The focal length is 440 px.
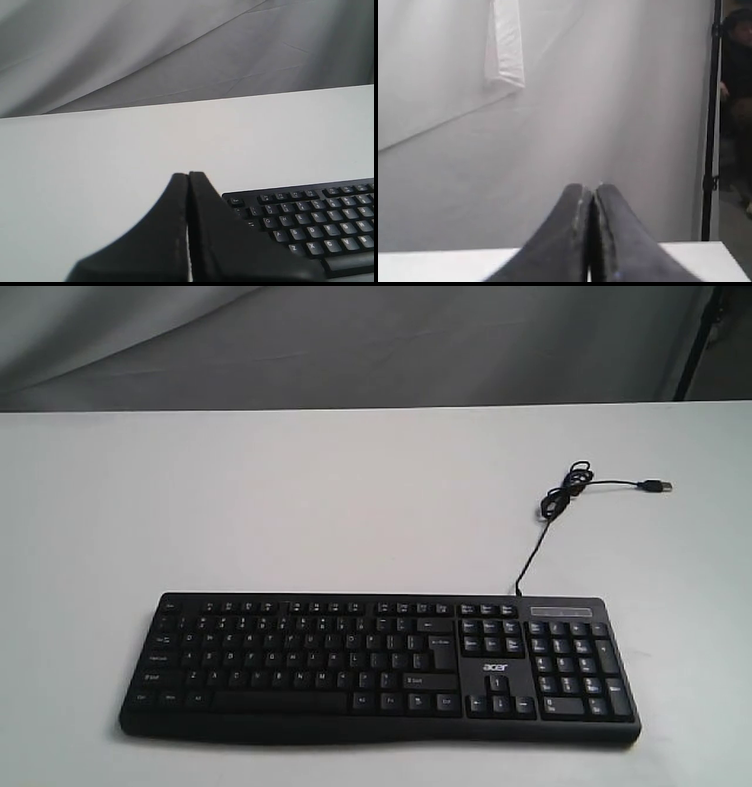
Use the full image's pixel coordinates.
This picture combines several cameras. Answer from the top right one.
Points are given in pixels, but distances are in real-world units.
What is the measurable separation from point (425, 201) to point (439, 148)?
0.154 metres

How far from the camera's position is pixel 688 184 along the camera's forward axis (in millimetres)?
1249

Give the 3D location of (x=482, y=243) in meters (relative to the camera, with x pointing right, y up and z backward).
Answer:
(-0.230, -0.287, -1.290)

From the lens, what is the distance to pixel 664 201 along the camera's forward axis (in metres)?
1.255

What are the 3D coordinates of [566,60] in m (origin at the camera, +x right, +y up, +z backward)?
(0.005, 0.211, -1.151)

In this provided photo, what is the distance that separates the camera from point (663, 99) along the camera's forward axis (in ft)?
3.915

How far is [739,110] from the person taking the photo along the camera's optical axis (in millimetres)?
2564

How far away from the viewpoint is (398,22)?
110.5cm

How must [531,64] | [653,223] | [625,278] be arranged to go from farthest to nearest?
[653,223], [531,64], [625,278]

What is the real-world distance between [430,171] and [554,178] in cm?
33.2

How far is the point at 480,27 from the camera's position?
1125mm

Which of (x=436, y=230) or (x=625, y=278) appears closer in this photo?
(x=625, y=278)

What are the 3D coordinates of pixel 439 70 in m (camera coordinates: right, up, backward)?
(-0.321, 0.180, -1.150)

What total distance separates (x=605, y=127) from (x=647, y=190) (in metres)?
0.216

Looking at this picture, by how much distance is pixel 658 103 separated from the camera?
1194 millimetres

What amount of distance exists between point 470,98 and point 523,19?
250 millimetres

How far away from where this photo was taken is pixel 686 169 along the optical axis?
4.062 feet

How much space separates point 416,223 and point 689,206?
2.498 ft

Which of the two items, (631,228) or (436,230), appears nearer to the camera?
(631,228)

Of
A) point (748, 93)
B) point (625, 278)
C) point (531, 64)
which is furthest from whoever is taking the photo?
point (748, 93)

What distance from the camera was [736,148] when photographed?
2.680 meters

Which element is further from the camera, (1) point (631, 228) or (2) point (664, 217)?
(2) point (664, 217)

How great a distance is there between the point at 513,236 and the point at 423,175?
0.989 ft
